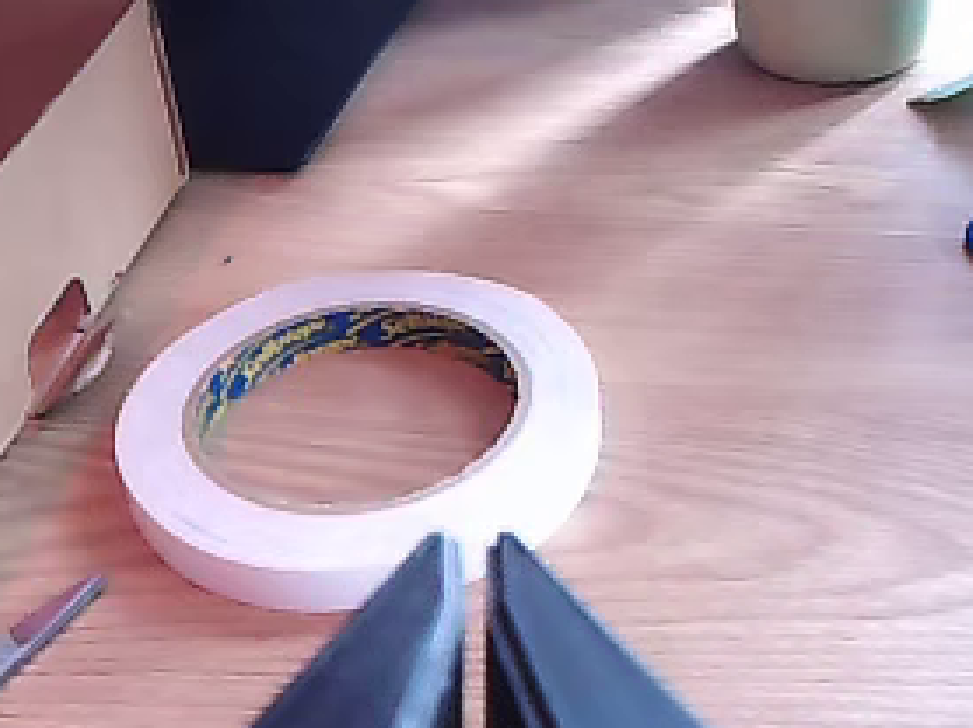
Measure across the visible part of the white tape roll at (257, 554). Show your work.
Actual size ≈ 12.0 cm
Edges: (129, 494), (597, 374)
Apparent size = √((597 − 129)² + (494 − 374)²) = 483 px
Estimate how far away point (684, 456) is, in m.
0.396
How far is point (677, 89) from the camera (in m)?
0.579
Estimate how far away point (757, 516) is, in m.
0.373
